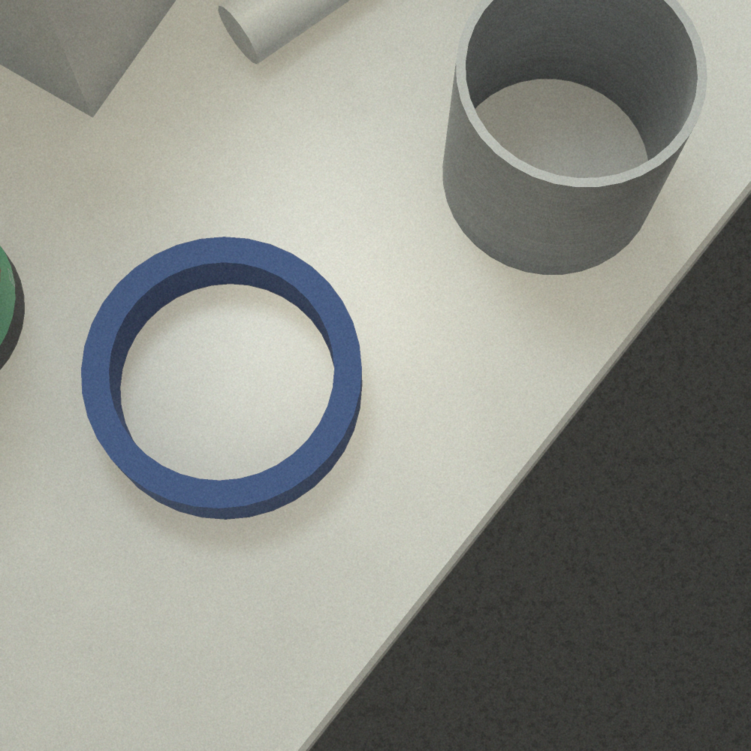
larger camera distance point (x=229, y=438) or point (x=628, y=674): Point (x=628, y=674).
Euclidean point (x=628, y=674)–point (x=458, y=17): 74.3 cm.
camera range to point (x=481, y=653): 117.0 cm.
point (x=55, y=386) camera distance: 51.2 cm.
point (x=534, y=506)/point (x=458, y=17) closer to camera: Point (x=458, y=17).
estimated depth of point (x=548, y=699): 116.1 cm.
